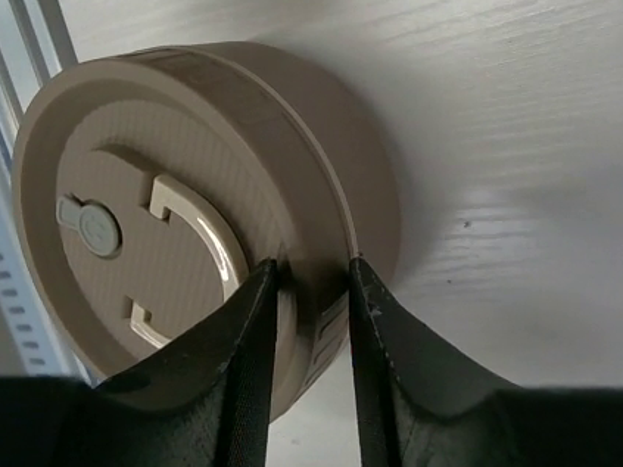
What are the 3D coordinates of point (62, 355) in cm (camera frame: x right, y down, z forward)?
(-14.0, 6.8, 33.3)

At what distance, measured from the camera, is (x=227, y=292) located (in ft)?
0.493

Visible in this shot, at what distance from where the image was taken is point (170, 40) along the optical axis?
21.3 centimetres

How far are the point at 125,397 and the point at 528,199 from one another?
12.9 cm

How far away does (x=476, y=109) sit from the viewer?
161 millimetres

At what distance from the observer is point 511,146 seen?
0.160 m

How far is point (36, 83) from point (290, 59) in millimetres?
149

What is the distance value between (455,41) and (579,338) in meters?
0.093

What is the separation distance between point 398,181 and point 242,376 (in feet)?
0.361

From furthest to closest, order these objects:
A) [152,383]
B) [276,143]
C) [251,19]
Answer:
[251,19], [276,143], [152,383]

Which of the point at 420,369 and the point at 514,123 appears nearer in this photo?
the point at 420,369

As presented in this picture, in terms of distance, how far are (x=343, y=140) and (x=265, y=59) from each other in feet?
0.116

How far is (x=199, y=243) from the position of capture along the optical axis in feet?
0.495

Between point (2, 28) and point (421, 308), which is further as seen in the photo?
point (2, 28)

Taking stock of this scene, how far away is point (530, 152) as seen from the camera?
15.7 cm

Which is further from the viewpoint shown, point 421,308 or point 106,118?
point 421,308

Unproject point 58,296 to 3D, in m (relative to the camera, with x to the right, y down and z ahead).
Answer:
(-0.084, 0.021, 0.195)

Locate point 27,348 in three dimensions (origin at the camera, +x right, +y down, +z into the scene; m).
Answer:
(-0.170, 0.068, 0.353)

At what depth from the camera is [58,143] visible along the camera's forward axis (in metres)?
0.174

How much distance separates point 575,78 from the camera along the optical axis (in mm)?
144

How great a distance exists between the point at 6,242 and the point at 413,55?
260mm

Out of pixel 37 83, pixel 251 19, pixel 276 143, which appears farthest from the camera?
pixel 37 83

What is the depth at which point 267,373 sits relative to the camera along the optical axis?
4.63 inches
